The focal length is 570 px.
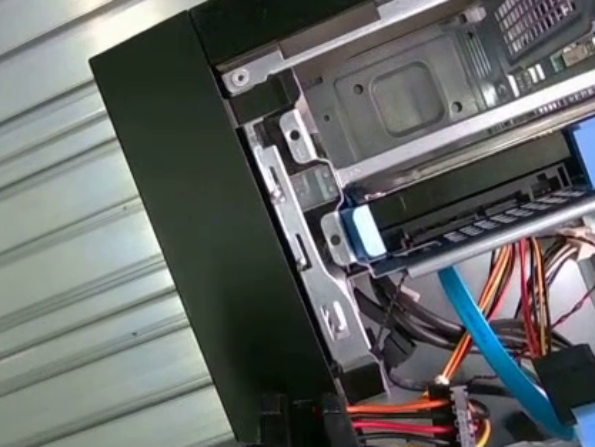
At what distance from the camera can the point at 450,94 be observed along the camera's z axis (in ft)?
1.063

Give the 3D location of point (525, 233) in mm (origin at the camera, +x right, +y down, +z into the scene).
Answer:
(74, 3, 187)

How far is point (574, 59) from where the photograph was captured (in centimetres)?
23.6

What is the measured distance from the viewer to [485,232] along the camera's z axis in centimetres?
18.9

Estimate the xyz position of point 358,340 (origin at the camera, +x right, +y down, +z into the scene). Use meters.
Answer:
(0.018, 0.035, 0.174)

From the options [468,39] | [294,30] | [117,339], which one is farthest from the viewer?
[117,339]

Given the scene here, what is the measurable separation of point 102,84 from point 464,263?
231 mm

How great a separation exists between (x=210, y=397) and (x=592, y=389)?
0.860 ft

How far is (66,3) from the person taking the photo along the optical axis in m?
0.346

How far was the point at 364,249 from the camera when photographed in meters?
0.175

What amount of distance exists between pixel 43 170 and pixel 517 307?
0.294m

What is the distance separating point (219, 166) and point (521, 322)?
7.36 inches

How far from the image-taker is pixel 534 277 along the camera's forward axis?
26.8 centimetres

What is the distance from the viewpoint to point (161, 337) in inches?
14.00

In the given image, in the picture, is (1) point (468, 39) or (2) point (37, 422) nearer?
(1) point (468, 39)

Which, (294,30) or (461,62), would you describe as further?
(461,62)

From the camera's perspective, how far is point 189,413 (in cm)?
35.7
